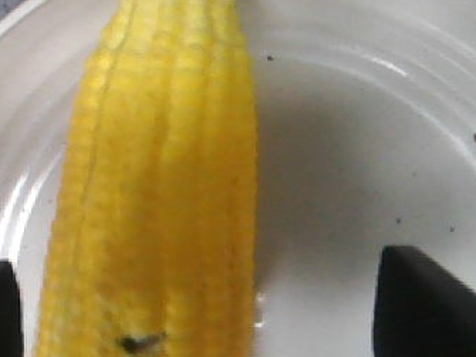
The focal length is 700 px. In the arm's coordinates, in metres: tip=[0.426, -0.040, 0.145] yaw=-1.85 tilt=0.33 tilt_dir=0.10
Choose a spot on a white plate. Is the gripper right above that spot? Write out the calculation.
White plate: at (435, 120)
Going straight down, the gripper lands at: (206, 272)
Gap right in the image ≈ 0.052 m
Gap up in the image ≈ 0.028 m
Image right, in the arm's axes = (cos(yaw), sin(yaw)) = (cos(-1.85), sin(-1.85)) = (-0.276, -0.961)
Image up, in the arm's axes = (-sin(yaw), cos(yaw)) = (0.961, -0.276)
Move = gap right · image right + gap up · image up = 0.052 · (-0.276, -0.961) + 0.028 · (0.961, -0.276) = (0.013, -0.058) m
New position = tip + move = (0.426, -0.040) + (0.013, -0.058) = (0.439, -0.098) m
Length of the move = √(0.013² + (-0.058)²) = 0.059 m
Lined up (within 0.02 m)? 0.059 ≥ 0.02, so no
